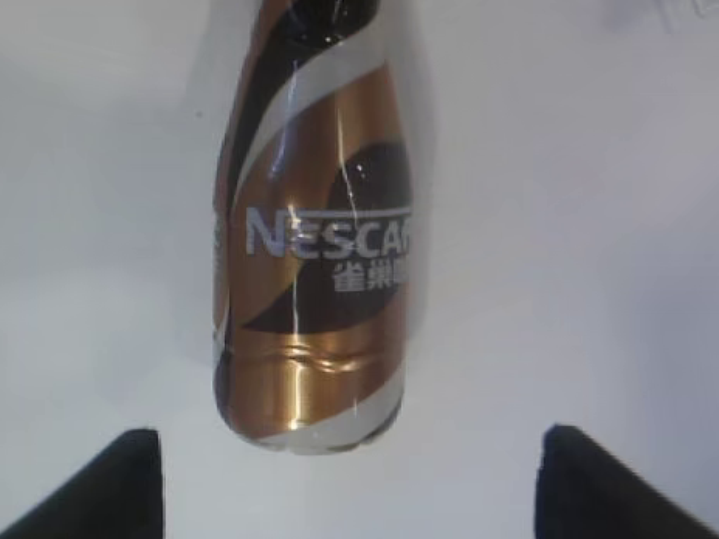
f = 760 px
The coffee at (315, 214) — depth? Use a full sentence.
Measured from the camera, the coffee at (315, 214) is 194 millimeters away.

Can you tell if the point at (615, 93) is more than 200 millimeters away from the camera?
yep

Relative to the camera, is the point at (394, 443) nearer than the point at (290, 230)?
nope

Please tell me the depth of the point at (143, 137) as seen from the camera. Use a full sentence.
The point at (143, 137) lies at roughly 251 millimeters from the camera.

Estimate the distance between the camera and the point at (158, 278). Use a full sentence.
From the lens, the point at (158, 278) is about 262 millimeters away.

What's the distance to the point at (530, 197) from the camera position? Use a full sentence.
Seen from the camera, the point at (530, 197) lies at a depth of 248 millimeters.

